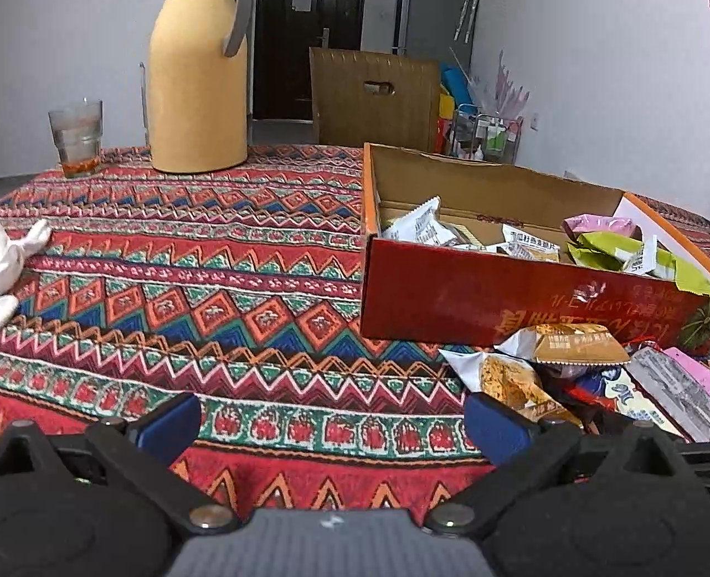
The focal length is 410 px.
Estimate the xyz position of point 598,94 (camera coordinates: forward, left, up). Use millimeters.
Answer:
(1221, -914, 717)

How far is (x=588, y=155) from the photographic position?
1329 mm

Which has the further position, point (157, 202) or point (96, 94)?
point (96, 94)

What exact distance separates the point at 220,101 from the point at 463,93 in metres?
2.335

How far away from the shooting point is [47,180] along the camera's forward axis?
18.77 inches

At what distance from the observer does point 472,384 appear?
213 mm

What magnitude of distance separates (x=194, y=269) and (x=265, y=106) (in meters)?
4.644

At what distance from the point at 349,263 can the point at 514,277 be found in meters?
0.146

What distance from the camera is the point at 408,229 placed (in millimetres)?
340

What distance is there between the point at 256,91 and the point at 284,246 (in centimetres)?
460.9

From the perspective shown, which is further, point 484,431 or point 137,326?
point 137,326

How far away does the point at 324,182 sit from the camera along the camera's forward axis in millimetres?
492

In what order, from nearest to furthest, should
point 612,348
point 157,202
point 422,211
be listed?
point 612,348, point 422,211, point 157,202

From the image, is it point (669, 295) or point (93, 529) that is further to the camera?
point (669, 295)

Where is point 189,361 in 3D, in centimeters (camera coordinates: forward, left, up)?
(22.4, 9.5, -4.2)

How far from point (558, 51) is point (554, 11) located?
22.5 centimetres

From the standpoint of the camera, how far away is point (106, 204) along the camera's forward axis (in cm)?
40.2

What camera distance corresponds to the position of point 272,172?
0.520 metres

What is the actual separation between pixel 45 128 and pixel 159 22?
9.507ft

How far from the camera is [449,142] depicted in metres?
2.023

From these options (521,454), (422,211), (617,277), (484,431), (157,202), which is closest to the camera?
(521,454)

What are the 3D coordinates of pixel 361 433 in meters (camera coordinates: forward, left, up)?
(0.197, -0.004, -0.072)

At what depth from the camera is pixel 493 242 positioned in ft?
1.316
